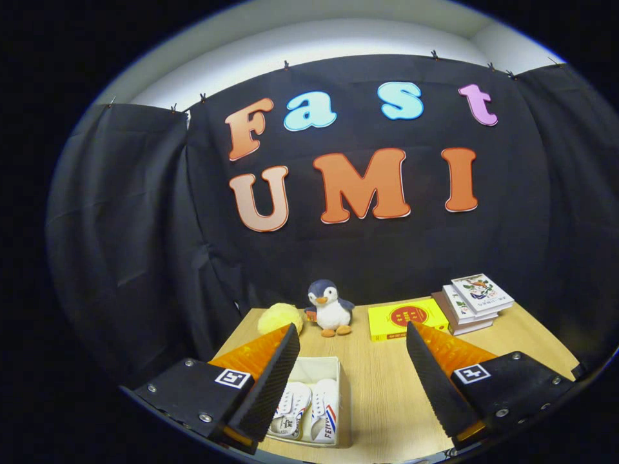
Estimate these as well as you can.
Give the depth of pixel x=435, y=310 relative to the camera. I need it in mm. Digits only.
591
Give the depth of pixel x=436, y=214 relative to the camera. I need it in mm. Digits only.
756
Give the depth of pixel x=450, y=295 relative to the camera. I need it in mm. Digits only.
613
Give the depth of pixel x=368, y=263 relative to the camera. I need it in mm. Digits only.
884
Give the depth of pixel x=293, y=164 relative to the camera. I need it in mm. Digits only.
895
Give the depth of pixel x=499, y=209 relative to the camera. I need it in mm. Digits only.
652
